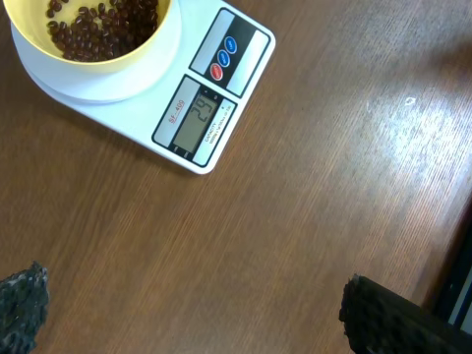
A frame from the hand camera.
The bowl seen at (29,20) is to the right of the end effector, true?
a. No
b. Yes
a
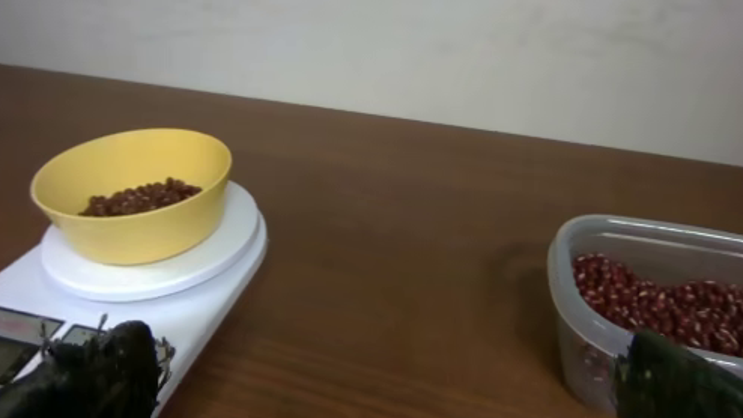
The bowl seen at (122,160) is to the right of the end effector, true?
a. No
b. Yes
a
